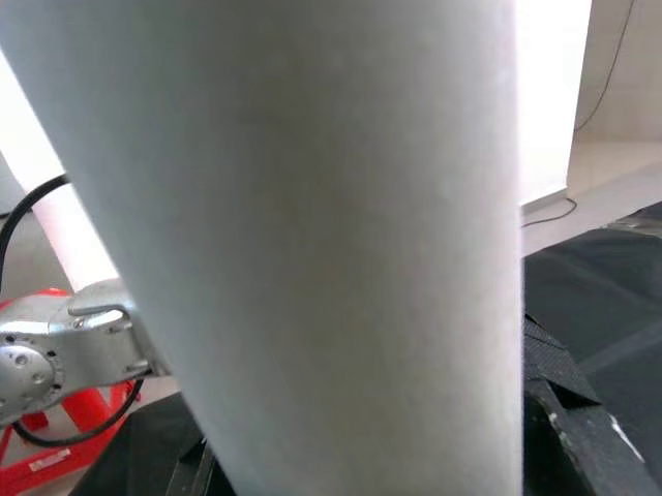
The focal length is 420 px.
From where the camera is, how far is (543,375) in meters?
0.068

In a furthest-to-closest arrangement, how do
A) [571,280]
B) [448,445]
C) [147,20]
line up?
[571,280]
[448,445]
[147,20]

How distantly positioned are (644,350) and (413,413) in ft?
1.346

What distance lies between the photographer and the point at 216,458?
0.067m

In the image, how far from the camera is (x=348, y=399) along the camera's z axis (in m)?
0.055

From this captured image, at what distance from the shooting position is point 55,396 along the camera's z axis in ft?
0.831

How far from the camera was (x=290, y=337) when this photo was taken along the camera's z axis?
0.168 ft

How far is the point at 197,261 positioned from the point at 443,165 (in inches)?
1.20

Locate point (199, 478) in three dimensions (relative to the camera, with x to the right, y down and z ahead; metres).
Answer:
(-0.021, 0.037, 0.065)

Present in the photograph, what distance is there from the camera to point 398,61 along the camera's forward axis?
0.140 ft

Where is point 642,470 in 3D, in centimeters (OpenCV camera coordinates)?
(4.4, 3.2, 6.0)

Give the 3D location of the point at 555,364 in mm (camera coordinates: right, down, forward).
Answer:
(38, 21, 71)

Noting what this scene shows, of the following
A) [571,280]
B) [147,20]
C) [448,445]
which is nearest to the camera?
[147,20]

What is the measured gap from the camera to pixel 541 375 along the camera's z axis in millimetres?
69

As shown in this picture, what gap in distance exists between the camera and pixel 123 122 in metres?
0.044

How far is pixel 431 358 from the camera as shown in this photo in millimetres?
55

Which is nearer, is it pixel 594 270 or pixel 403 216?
pixel 403 216

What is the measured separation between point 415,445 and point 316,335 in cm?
2.4

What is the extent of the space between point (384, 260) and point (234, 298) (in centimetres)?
1.8

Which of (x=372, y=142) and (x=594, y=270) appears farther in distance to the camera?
(x=594, y=270)

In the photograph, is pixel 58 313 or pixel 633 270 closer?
pixel 58 313

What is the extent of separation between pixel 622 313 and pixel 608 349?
62 mm
